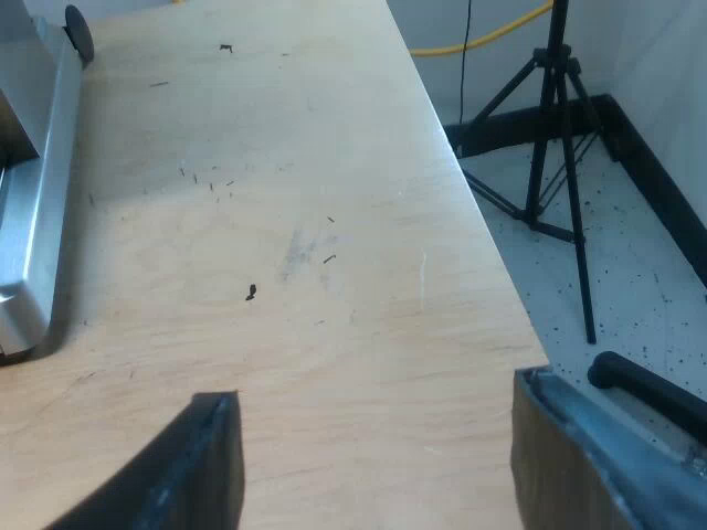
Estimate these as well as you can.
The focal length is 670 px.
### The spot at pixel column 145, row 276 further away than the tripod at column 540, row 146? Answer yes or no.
No

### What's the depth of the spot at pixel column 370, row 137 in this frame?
Estimated at 52.8 cm.

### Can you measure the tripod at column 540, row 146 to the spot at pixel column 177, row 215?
~93.8 cm

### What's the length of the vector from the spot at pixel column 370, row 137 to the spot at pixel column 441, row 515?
I get 30.0 cm.

